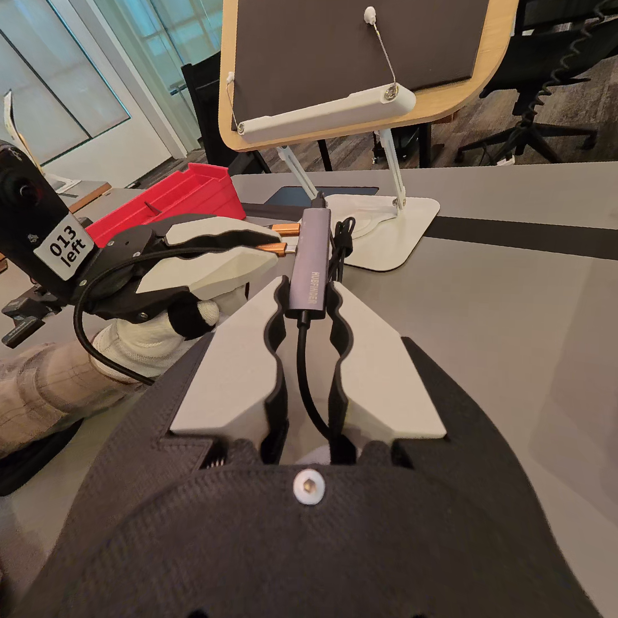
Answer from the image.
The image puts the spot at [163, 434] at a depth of six centimetres.
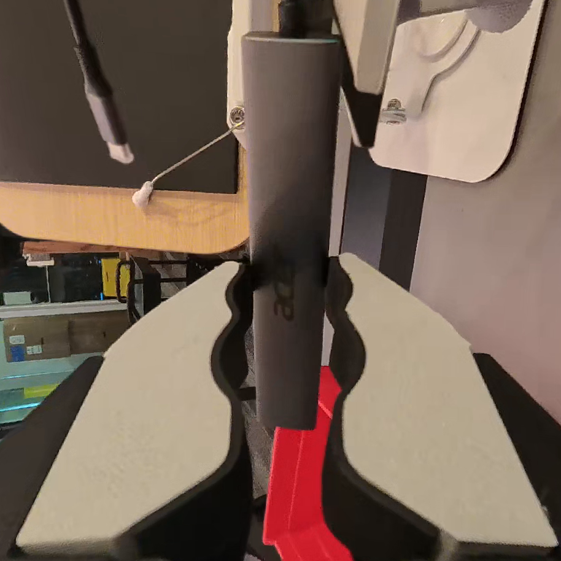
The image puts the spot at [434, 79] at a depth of thirty-eight centimetres.
